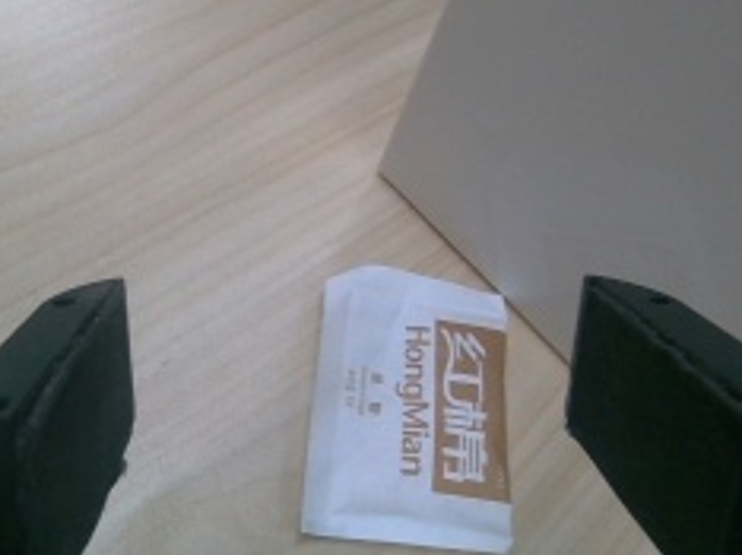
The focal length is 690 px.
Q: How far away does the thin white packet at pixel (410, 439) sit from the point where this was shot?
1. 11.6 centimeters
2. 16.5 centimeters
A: 2. 16.5 centimeters
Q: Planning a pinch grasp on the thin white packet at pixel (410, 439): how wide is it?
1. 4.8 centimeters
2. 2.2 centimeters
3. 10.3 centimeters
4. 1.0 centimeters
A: 1. 4.8 centimeters
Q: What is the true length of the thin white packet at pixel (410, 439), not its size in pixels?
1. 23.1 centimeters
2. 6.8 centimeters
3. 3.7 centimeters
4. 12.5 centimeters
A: 2. 6.8 centimeters
